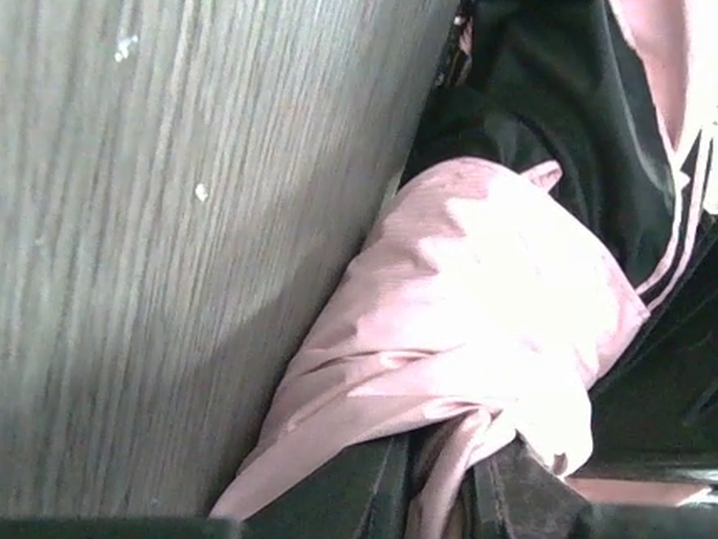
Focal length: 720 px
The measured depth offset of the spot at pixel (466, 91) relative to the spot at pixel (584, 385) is 2.4 centimetres.
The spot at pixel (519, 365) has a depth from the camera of 12.5 centimetres.
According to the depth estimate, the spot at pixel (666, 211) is 14.8 centimetres from the camera.
